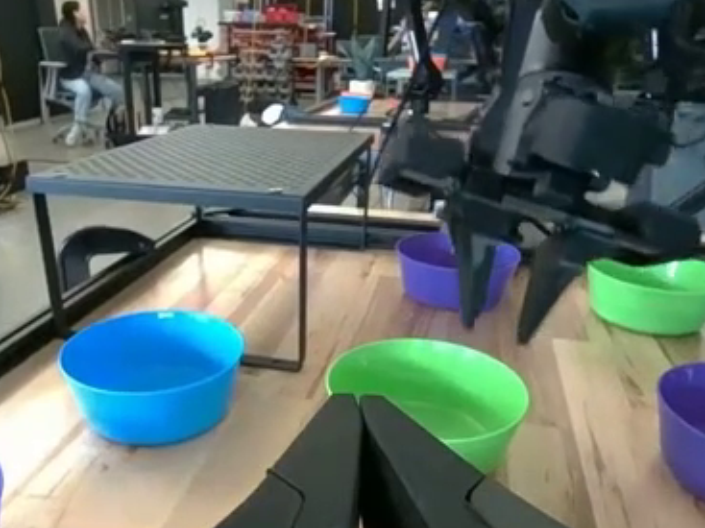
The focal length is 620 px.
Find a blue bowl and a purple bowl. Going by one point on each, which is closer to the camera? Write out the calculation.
Blue bowl: pixel (148, 363), depth ~ 46.0 cm
Purple bowl: pixel (413, 246), depth ~ 64.6 cm
Depths: 46.0 < 64.6
Closer to the camera: blue bowl
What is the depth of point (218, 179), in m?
0.467
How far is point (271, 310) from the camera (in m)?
0.583
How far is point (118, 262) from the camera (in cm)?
64.1
